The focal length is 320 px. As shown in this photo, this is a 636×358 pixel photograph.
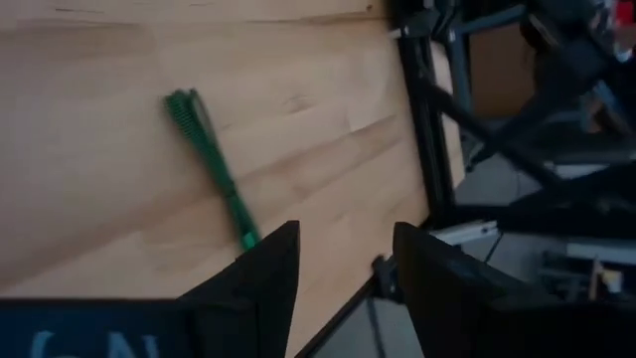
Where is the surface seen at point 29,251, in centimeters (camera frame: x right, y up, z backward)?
(-17.2, -4.1, -18.8)

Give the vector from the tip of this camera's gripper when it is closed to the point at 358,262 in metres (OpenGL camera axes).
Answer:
(0.040, -0.086, -0.313)

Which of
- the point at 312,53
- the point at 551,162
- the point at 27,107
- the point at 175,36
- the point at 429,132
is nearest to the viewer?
the point at 27,107

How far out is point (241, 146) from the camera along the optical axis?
295 mm

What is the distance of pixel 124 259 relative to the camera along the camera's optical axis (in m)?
0.225

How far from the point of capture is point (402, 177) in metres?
0.507

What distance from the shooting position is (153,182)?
9.40 inches

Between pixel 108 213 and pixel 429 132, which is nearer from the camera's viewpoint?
pixel 108 213

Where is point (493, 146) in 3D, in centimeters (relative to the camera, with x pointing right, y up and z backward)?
(11.7, 2.4, -21.7)

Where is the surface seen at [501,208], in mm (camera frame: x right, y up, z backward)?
(283, -41, -499)

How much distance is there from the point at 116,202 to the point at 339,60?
0.291 meters

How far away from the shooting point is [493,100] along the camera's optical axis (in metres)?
1.883

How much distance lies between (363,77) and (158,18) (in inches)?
10.37

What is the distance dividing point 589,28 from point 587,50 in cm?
1.2

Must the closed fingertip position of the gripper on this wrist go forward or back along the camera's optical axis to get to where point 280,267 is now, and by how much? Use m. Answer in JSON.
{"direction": "back", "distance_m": 0.037}

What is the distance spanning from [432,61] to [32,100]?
0.526 metres

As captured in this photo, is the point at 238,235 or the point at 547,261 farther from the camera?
the point at 547,261

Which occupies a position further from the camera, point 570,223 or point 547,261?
point 547,261

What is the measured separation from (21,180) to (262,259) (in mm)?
197

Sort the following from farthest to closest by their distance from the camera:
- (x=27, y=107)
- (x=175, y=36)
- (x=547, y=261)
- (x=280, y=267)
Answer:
(x=547, y=261)
(x=175, y=36)
(x=27, y=107)
(x=280, y=267)

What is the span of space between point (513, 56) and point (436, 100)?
1.625 m

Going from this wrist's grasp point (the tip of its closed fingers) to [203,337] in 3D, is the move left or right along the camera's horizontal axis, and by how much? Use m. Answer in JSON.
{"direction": "left", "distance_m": 0.023}

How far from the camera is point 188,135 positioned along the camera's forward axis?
0.250m

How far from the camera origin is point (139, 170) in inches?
9.14

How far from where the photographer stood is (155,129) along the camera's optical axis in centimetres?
24.0

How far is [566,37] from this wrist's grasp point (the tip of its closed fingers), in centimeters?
18.7

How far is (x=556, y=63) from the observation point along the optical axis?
7.46 inches
